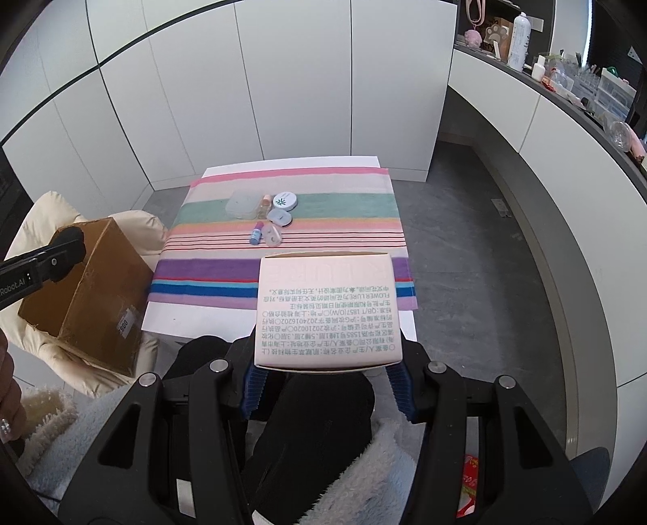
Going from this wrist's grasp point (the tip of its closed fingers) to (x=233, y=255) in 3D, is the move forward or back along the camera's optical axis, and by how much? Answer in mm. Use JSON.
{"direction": "forward", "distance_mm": 380}

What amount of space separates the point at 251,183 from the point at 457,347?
89.7cm

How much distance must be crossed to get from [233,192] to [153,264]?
0.301 m

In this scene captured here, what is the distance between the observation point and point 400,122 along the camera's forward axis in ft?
3.414

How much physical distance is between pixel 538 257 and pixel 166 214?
6.950 feet

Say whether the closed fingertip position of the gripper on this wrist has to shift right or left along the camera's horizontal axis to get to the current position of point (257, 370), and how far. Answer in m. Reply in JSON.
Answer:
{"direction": "left", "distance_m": 0.026}

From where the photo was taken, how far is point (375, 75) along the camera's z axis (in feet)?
2.815

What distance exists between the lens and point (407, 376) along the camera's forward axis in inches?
2.87

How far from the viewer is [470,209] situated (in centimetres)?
119.1

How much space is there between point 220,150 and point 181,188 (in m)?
0.440

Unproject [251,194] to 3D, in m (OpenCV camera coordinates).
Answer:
(-0.182, -0.152, 0.583)

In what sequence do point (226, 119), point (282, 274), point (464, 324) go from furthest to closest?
point (226, 119)
point (464, 324)
point (282, 274)

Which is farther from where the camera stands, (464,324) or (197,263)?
(464,324)

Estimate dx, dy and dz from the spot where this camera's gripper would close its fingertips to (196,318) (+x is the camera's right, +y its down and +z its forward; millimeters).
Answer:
(-250, 85, 298)

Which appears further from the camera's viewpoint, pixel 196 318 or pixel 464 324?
pixel 464 324

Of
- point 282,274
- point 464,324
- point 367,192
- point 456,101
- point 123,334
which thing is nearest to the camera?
point 282,274

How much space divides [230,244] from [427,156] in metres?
1.117

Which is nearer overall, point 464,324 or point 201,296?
point 201,296

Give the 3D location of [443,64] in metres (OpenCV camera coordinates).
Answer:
(0.514, -0.832, 0.752)

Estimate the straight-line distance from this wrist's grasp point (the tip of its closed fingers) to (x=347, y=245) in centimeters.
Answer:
38.9

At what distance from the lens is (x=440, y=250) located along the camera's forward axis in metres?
1.043

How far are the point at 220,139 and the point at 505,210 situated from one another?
167.5 cm

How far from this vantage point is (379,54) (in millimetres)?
770

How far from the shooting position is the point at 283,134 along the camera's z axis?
1.141m

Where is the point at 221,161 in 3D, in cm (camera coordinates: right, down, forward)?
(-59.5, -54.1, 127.9)

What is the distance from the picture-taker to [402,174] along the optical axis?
1.302 metres

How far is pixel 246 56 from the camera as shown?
0.789 meters
